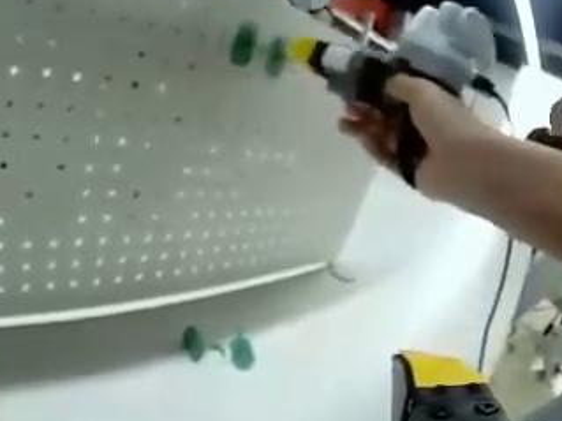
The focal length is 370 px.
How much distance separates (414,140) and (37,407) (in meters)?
0.388

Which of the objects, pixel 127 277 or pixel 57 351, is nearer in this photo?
pixel 57 351

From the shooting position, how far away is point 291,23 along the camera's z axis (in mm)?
371

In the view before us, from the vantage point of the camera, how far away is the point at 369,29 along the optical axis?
359.6cm

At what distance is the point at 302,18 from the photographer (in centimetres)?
37.7

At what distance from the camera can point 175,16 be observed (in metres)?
0.277

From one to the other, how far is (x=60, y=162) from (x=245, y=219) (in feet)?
0.813

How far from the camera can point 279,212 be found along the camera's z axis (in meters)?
0.513

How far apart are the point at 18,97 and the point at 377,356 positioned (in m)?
0.521

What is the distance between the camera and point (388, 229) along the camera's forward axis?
1.038 meters

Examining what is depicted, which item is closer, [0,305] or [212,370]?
[0,305]

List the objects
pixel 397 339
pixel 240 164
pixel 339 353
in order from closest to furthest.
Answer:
1. pixel 240 164
2. pixel 339 353
3. pixel 397 339

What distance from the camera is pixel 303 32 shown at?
1.276ft

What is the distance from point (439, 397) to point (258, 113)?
0.354 m

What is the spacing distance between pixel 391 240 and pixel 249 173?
65.0cm

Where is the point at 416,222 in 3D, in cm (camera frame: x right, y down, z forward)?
(46.5, 4.6, 121.8)

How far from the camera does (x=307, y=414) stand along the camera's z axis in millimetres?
360

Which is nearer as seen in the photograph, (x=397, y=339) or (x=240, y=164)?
(x=240, y=164)

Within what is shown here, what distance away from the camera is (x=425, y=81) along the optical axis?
0.265 metres

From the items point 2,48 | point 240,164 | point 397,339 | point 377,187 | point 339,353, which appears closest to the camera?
point 2,48

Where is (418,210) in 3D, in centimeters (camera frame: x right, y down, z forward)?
(54.2, 0.6, 140.0)

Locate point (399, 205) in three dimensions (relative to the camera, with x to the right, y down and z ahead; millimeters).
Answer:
(445, -15, 1357)

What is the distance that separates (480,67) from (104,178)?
334 millimetres
